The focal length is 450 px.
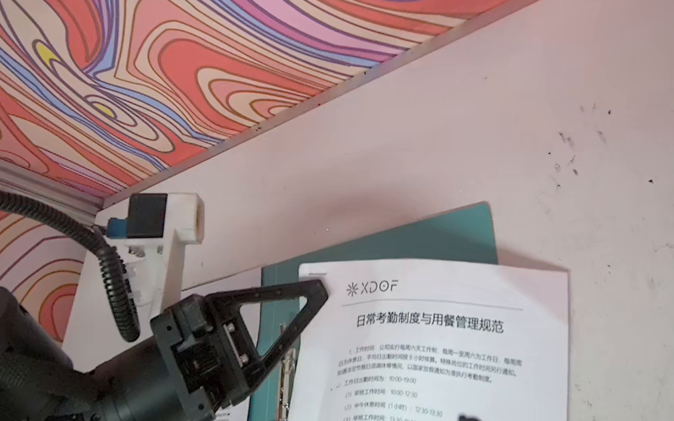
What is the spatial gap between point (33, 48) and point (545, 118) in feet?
2.01

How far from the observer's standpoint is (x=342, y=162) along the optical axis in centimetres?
52.7

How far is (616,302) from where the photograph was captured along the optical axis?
31.1cm

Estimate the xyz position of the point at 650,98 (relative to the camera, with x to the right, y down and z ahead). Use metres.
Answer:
(0.250, -0.083, 0.340)

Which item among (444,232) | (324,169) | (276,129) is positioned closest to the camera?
(444,232)

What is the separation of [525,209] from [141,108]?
55.5 centimetres

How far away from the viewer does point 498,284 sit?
36.6 centimetres

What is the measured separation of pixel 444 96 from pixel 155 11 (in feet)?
1.13

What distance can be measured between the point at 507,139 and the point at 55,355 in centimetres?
37.0

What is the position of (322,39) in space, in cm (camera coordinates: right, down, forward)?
(-1.7, -19.7, 54.8)

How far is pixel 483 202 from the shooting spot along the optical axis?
40.0 cm

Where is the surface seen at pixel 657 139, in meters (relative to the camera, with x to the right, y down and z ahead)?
(0.245, -0.051, 0.328)

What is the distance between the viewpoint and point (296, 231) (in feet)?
1.76

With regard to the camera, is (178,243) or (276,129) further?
(276,129)

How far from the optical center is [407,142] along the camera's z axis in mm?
477

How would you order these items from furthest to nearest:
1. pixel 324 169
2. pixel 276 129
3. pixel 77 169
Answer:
pixel 77 169
pixel 276 129
pixel 324 169

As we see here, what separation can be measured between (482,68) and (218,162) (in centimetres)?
40.9

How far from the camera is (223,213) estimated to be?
2.094 ft

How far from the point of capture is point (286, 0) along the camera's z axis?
0.51 metres

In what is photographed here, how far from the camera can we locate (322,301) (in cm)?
32.1

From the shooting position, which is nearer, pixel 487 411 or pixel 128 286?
pixel 128 286

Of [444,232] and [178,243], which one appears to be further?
[444,232]

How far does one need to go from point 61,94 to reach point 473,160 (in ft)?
1.90
